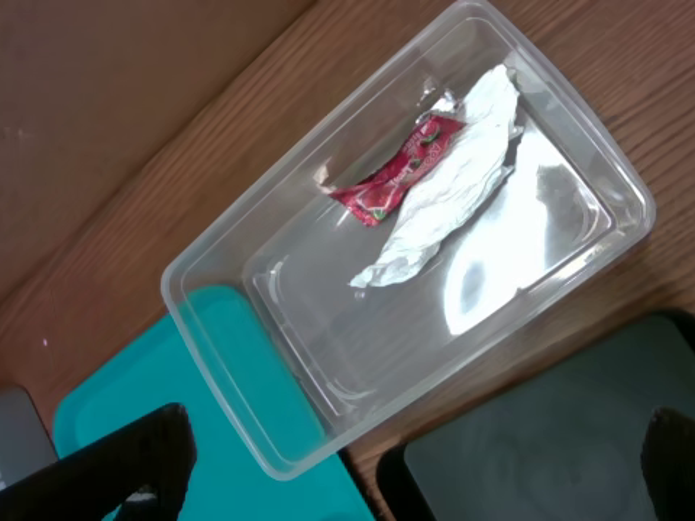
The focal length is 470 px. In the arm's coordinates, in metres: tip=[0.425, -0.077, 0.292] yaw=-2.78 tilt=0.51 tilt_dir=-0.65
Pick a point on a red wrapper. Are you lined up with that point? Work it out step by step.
Red wrapper: pixel (372, 197)
Where the gripper would land: (519, 301)
Gap right in the picture ≈ -0.117 m
Gap up in the picture ≈ 0.084 m
Picture right, in the arm's axes = (cos(yaw), sin(yaw)) = (cos(-2.78), sin(-2.78)) = (-0.935, -0.354)
Picture up, in the arm's axes = (-sin(yaw), cos(yaw)) = (0.354, -0.935)
Move = gap right · picture right + gap up · picture up = -0.117 · (-0.935, -0.354) + 0.084 · (0.354, -0.935) = (0.139, -0.037) m
Goal = tip + move = (0.425, -0.077) + (0.139, -0.037) = (0.564, -0.114) m
Distance to move = √(0.139² + (-0.037)²) = 0.144 m
Lined up (within 0.02 m)? 0.144 ≥ 0.02, so no
